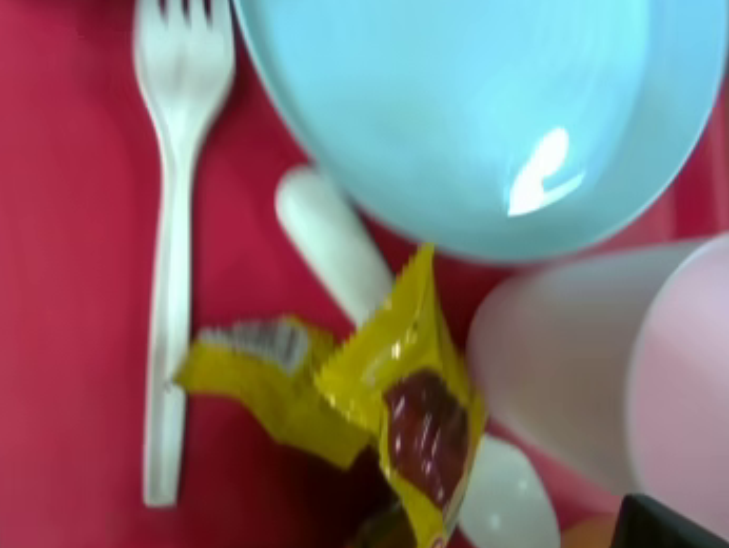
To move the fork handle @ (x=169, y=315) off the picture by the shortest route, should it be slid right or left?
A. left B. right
A
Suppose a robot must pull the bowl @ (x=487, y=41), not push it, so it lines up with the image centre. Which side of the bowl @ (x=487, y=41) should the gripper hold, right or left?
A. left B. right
A
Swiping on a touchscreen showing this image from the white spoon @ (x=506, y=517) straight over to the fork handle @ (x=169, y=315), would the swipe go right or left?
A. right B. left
B
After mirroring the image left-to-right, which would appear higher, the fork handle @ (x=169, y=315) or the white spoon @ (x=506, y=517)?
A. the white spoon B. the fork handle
B
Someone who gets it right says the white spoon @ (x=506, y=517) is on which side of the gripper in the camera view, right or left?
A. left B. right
B
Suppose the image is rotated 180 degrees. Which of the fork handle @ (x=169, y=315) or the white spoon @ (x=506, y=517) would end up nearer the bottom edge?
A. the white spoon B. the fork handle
B
